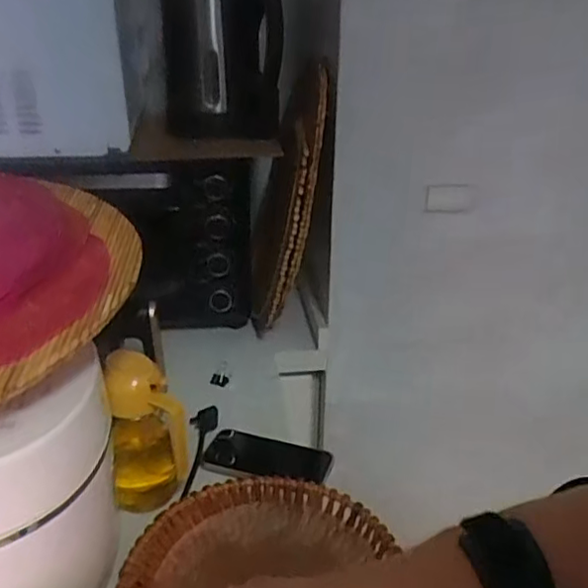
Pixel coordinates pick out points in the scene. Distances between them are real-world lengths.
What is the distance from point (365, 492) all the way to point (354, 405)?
0.20 meters

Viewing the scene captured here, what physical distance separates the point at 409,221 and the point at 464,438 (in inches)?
21.17

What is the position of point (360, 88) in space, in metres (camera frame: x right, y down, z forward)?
(0.076, -0.235, 0.710)

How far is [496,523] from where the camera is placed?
344 mm

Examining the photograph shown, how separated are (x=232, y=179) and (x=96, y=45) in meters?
0.30

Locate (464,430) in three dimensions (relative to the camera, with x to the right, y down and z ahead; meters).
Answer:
(0.334, 0.266, 1.213)

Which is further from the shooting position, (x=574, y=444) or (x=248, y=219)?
(x=574, y=444)

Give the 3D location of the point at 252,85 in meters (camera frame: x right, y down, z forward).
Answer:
(-0.067, -0.339, 1.008)

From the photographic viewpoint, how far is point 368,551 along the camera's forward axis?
0.62 metres

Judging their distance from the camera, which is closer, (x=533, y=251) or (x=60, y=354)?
(x=60, y=354)

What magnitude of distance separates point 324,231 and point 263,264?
13.3cm

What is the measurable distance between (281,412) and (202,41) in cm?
64.3

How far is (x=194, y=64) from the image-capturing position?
0.99 meters

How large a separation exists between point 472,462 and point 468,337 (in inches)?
11.78

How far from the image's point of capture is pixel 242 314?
3.736 ft

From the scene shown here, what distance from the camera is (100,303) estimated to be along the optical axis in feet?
1.64

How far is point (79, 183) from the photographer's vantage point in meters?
0.92

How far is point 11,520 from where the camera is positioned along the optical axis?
17.38 inches

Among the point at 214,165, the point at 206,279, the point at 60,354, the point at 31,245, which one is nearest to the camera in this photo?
the point at 60,354

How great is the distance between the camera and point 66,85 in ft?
2.63

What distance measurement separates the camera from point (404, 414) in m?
1.19

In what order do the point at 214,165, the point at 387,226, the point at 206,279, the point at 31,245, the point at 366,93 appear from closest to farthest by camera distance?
the point at 31,245 < the point at 366,93 < the point at 387,226 < the point at 214,165 < the point at 206,279

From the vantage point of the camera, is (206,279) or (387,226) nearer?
(387,226)
